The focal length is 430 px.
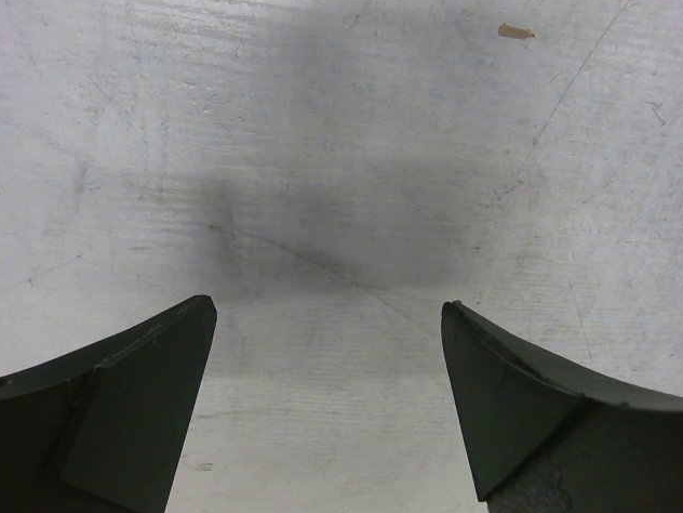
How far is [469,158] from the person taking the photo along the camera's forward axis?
0.512 ft

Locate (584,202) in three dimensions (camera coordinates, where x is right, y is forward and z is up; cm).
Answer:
(9.6, 16.7, 2.1)

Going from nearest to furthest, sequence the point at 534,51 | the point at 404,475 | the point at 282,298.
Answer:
1. the point at 534,51
2. the point at 282,298
3. the point at 404,475

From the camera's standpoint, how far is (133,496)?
0.310ft

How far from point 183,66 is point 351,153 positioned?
0.203ft

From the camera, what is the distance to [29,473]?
0.210 feet

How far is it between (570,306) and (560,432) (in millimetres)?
138

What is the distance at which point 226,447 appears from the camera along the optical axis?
21.1 centimetres

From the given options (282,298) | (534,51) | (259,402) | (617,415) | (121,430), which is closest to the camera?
(617,415)

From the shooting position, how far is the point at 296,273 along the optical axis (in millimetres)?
171

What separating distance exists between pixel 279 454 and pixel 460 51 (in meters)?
0.20

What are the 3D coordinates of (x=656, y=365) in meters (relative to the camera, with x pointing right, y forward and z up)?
(0.156, 0.208, -0.054)

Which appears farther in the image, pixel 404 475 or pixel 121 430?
pixel 404 475

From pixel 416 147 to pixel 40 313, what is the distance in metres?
0.16

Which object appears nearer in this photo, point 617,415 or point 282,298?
point 617,415

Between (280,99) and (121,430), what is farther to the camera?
(280,99)

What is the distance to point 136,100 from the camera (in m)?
0.14

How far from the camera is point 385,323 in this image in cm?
18.5

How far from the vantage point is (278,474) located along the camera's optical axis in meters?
0.22

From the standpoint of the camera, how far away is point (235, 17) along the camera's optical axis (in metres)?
0.13

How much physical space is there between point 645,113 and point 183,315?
0.17 metres

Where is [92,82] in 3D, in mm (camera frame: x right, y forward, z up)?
(-81, 136, 56)
